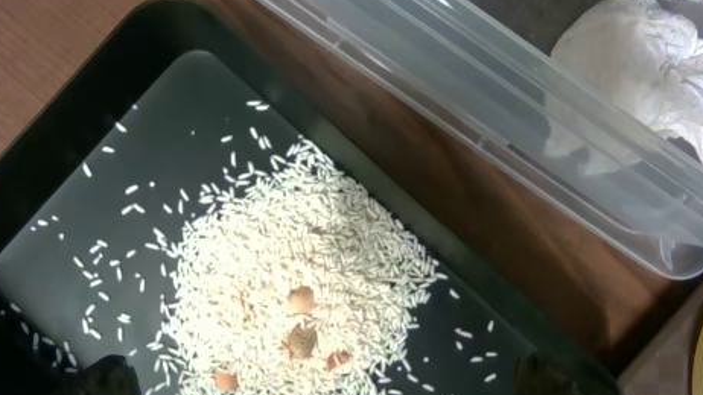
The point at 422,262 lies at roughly 24.3 centimeters from the camera.
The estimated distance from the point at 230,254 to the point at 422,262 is 9.3 centimeters.
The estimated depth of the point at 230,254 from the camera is 23.5 centimeters.
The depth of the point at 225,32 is 20.4 centimeters.
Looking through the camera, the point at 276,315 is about 23.2 centimeters away.
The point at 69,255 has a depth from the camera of 23.2 centimeters.
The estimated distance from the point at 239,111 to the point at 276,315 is 10.0 centimeters.
